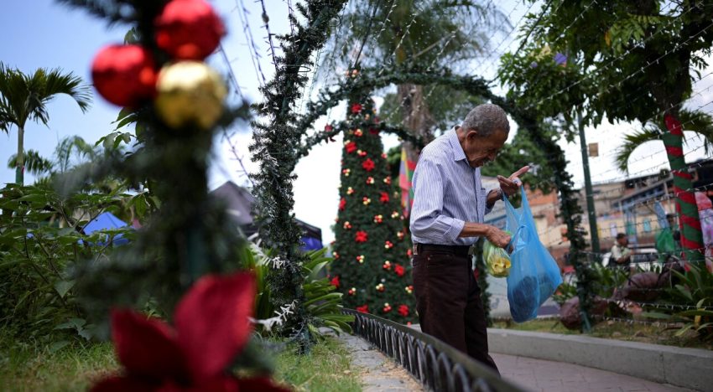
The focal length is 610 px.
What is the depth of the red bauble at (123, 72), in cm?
119.0
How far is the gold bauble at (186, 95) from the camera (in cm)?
114.9
